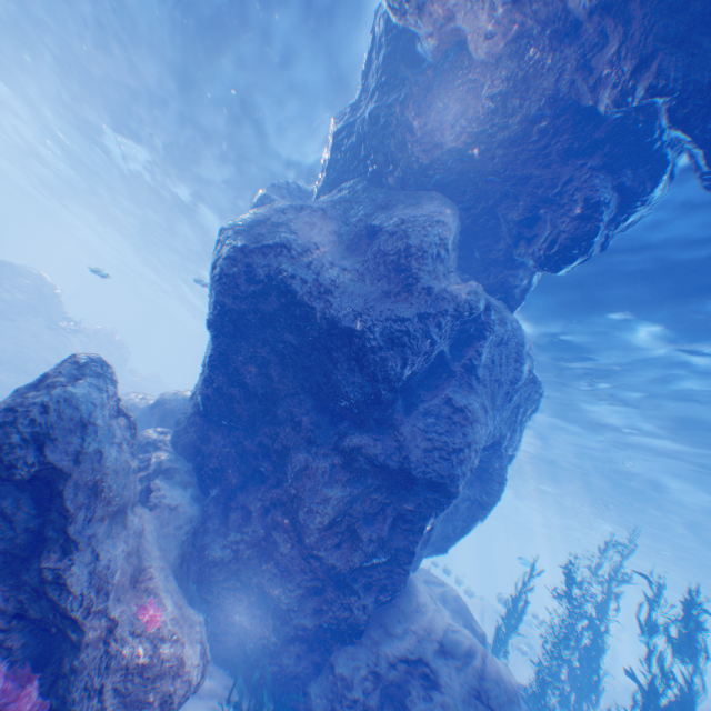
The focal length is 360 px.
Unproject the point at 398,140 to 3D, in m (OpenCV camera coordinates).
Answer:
(0.88, -4.42, 7.31)

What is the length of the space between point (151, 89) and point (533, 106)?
15600mm

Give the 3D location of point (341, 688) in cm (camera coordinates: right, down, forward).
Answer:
(-24, 580, 620)

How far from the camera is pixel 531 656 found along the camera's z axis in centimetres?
2459

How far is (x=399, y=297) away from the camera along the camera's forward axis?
712 cm

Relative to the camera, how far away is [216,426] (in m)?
7.74

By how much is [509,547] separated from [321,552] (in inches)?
3253

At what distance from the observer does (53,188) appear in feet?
119

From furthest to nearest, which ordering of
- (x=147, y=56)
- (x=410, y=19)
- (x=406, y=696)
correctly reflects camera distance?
1. (x=147, y=56)
2. (x=406, y=696)
3. (x=410, y=19)

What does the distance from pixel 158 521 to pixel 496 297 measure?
8701 mm

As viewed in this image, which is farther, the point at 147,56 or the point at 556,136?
the point at 147,56

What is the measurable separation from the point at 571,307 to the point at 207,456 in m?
11.8

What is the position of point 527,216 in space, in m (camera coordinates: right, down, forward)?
(3.59, -2.92, 7.43)

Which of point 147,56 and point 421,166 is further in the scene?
point 147,56

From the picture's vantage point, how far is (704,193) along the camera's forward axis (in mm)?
7359

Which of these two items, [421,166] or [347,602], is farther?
[421,166]

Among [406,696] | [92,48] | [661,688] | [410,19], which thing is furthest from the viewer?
[92,48]

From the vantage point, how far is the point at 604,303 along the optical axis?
36.0 ft

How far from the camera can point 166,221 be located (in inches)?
1035

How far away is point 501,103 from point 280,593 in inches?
382

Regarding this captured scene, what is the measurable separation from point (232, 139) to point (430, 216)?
11.0 meters

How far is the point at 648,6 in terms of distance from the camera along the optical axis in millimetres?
4582

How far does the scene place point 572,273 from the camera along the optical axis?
35.1ft
